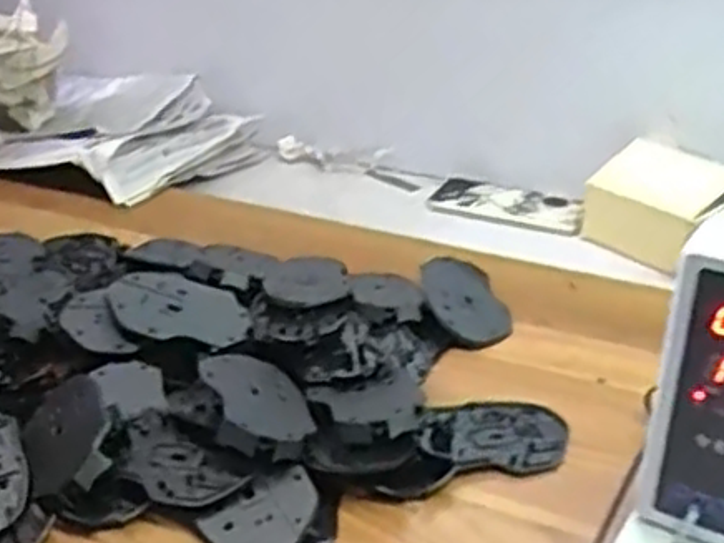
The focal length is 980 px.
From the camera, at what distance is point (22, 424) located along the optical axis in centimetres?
67.2

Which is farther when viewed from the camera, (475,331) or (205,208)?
(205,208)

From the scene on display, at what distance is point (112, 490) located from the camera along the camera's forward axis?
1.981ft

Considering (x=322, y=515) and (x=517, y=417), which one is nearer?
(x=322, y=515)

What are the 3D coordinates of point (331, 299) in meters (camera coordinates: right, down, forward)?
(-0.025, 0.023, 0.800)

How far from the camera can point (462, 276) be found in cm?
87.6

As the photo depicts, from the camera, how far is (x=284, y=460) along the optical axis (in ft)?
2.038

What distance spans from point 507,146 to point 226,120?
1.739 ft

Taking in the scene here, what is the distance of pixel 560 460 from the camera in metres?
0.679

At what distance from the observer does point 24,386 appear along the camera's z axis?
27.33 inches

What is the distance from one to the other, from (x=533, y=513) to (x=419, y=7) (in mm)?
947

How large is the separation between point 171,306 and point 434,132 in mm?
880

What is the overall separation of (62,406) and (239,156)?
0.591 metres

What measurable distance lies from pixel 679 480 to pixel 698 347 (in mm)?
85

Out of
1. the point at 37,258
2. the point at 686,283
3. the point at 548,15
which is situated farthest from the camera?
the point at 548,15

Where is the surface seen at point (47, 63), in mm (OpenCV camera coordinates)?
(-385, -254, 1181)

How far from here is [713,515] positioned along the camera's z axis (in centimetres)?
56.1

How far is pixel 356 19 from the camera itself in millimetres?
1406

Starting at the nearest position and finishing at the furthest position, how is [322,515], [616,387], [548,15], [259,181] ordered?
1. [322,515]
2. [616,387]
3. [259,181]
4. [548,15]

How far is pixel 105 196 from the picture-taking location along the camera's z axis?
103.9 centimetres

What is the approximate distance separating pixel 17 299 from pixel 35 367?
3.32 inches

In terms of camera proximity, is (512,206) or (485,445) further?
(512,206)

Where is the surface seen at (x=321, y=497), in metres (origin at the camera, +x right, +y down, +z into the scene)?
(-0.026, 0.143, 0.618)
